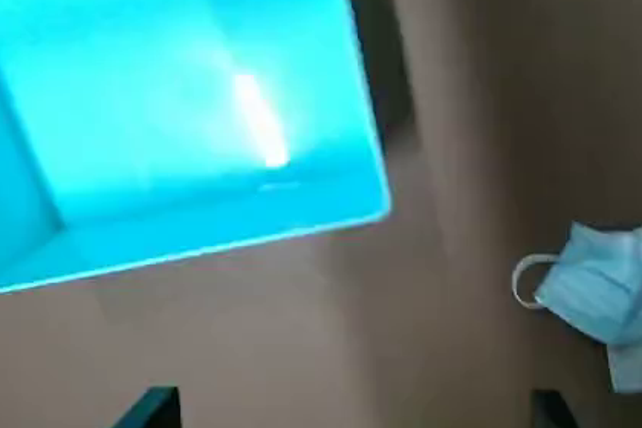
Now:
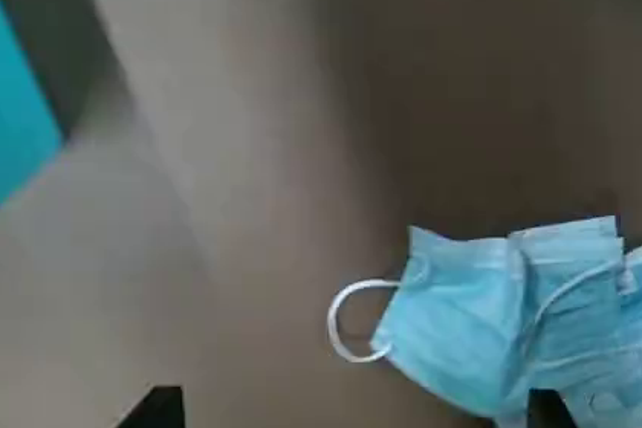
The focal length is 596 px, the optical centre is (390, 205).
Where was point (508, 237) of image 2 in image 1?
[632, 231]
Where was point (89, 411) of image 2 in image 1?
[350, 331]
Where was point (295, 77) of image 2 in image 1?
[517, 130]
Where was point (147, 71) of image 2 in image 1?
[433, 121]
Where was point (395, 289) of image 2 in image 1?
[553, 263]
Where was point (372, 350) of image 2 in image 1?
[535, 301]
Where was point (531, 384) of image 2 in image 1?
[638, 326]
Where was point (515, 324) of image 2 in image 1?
[638, 286]
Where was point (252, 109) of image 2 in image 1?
[489, 147]
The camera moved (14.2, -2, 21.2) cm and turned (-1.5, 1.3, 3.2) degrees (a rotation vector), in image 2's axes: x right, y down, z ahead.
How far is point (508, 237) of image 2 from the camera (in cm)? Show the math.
In image 1: (632, 231)
Lens distortion: small
With the camera's turn undone = (632, 231) rotated by (1.5, -1.3, -3.2) degrees = (617, 202)
Disparity in x = 617 − 508 = 109 px
Pixels from centre = 617 − 390 = 227 px
Depth = (focal length × move right − pixels from centre × move ahead) ÷ disparity = (596 × 14.2 − 227 × 21.2) ÷ 109 = (8463.2 − 4812.4) ÷ 109 = 3650.8 ÷ 109 = 33.5 cm
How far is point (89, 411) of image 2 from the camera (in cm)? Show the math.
In image 1: (350, 331)
Lens distortion: small
With the camera's turn undone = (350, 331) rotated by (1.5, -1.3, -3.2) degrees = (343, 317)
Disparity in x = 343 − 89 = 254 px
Pixels from centre = 343 − 390 = -47 px
Depth = (focal length × move right − pixels from centre × move ahead) ÷ disparity = (596 × 14.2 − (-47) × 21.2) ÷ 254 = (8463.2 − (-996.4)) ÷ 254 = 9459.6 ÷ 254 = 37.2 cm
